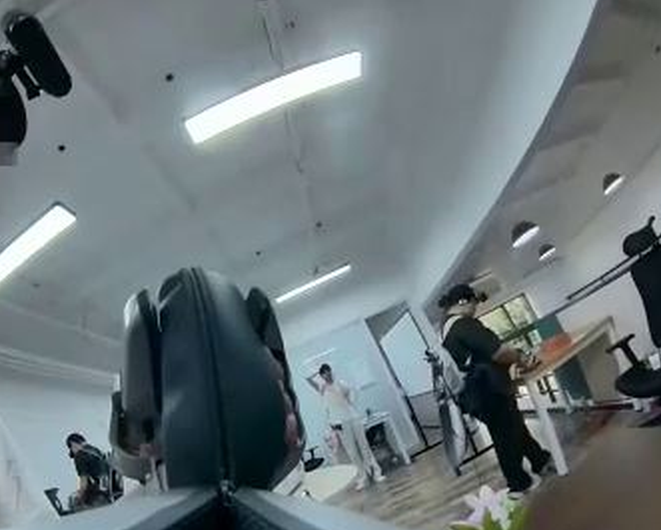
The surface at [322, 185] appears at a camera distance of 4.1 metres.
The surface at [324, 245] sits 5.4 metres from the camera.
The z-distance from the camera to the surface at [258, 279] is 5.3 metres.
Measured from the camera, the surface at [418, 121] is 3.6 metres away.
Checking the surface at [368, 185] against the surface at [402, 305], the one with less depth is the surface at [368, 185].
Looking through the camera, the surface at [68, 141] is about 1.9 metres away.
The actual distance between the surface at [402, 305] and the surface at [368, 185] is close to 2.2 metres.
